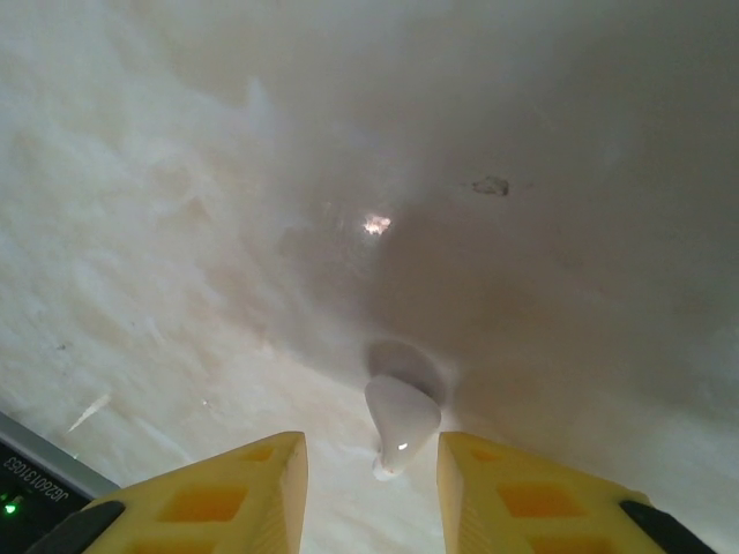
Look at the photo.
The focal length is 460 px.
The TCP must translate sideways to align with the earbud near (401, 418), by 6mm to the right.
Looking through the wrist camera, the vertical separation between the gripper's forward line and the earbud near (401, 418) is 6mm up.
